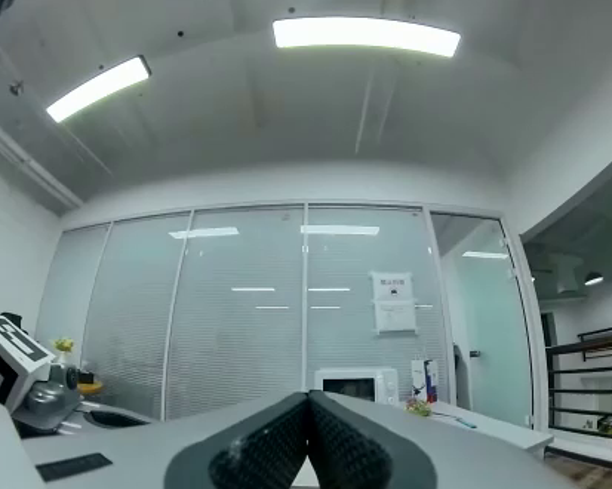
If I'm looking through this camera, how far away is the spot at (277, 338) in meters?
1.48 m
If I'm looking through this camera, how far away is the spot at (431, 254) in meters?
1.72 m
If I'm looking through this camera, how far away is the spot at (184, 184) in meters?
2.23 m
